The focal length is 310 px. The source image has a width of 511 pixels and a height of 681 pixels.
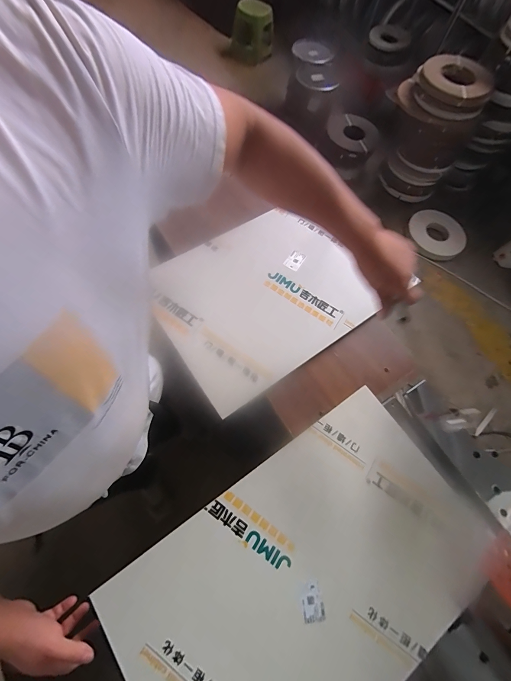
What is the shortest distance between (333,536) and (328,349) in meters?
0.372

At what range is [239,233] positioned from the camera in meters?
0.826

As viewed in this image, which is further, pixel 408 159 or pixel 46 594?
pixel 408 159

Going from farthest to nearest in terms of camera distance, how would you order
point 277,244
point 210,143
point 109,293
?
point 277,244, point 210,143, point 109,293

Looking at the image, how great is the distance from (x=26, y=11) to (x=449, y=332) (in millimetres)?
2229

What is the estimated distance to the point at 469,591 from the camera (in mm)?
535

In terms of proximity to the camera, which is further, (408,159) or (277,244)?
(408,159)

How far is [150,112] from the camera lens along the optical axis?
0.864 feet

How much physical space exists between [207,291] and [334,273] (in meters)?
0.329

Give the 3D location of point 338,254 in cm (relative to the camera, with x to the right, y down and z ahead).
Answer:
(22.1, -23.0, 82.6)

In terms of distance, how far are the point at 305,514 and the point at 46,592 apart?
0.454 meters

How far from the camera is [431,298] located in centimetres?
203.3

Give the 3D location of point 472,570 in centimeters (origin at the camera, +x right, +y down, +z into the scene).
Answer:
(37.7, 40.2, 53.9)

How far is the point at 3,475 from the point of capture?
238 mm

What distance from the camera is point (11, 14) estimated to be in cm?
18.1

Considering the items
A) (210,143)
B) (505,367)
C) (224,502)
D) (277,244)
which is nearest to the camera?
(210,143)

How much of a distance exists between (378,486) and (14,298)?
642mm

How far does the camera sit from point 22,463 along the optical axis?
0.815 ft

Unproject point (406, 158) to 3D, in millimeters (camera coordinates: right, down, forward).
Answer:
(997, -1205, 2046)

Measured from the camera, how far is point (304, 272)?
0.800m

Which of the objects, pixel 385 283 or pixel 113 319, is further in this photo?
pixel 385 283

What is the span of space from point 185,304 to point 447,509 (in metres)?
0.683

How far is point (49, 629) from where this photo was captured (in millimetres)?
451
